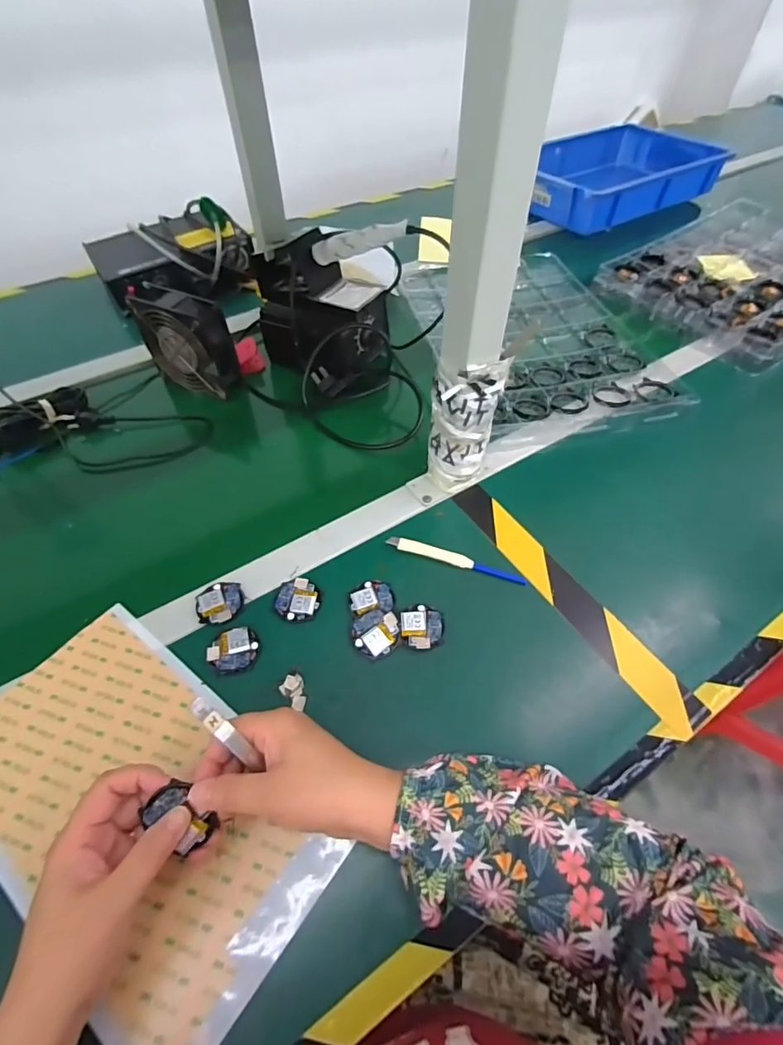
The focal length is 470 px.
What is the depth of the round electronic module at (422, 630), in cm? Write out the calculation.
Opposite edges: (421, 604), (421, 651)
Physical span ≈ 4.2 cm
Span in the image = 651 − 604 = 47 px
Depth = focal length × physical span ÷ span in the image = 470 × 4.2 ÷ 47 = 42.0 cm
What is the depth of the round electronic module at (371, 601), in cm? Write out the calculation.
Opposite edges: (349, 598), (394, 598)
Physical span ≈ 4.2 cm
Span in the image = 394 − 349 = 45 px
Depth = focal length × physical span ÷ span in the image = 470 × 4.2 ÷ 45 = 43.9 cm
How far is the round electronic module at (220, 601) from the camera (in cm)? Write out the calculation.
Opposite edges: (195, 603), (244, 603)
Physical span ≈ 4.6 cm
Span in the image = 244 − 195 = 49 px
Depth = focal length × physical span ÷ span in the image = 470 × 4.6 ÷ 49 = 44.1 cm
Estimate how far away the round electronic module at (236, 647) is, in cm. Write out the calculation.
Opposite edges: (206, 650), (259, 650)
Physical span ≈ 4.7 cm
Span in the image = 259 − 206 = 53 px
Depth = focal length × physical span ÷ span in the image = 470 × 4.7 ÷ 53 = 41.7 cm
